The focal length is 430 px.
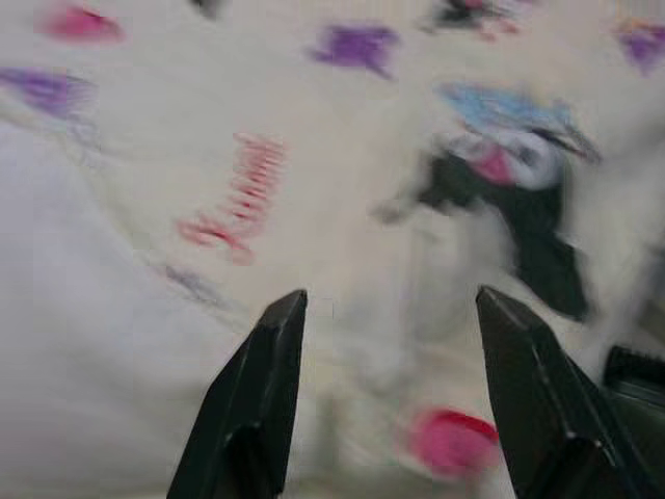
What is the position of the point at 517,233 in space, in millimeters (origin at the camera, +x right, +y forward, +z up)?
(128, 301, 10)

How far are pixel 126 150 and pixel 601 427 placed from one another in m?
0.32

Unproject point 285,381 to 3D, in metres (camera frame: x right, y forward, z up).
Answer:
(-0.011, 0.084, -0.027)

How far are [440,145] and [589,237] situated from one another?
13.5cm

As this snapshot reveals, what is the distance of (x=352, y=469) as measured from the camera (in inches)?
8.95

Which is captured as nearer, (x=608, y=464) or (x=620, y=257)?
(x=608, y=464)

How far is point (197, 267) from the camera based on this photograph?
10.28 inches

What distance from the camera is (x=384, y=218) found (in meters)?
0.28

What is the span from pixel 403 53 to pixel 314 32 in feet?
0.36

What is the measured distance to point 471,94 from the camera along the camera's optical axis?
425mm

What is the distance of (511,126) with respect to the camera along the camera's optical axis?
14.71 inches

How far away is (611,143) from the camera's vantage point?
388 millimetres

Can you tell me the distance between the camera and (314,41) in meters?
0.49

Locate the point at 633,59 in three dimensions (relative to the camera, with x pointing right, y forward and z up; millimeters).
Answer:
(360, 514, 229)

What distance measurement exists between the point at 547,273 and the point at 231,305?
0.711ft

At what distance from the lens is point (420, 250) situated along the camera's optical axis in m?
0.28

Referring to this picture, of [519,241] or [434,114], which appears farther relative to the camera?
[434,114]

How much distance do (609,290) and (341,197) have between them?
0.675ft

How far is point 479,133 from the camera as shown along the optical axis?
36.6cm

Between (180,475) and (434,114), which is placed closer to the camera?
(180,475)

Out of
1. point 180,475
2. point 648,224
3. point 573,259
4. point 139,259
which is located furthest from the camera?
point 648,224

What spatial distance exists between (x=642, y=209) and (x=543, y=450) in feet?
1.26

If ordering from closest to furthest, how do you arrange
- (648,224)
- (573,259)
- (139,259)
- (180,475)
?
1. (180,475)
2. (139,259)
3. (573,259)
4. (648,224)
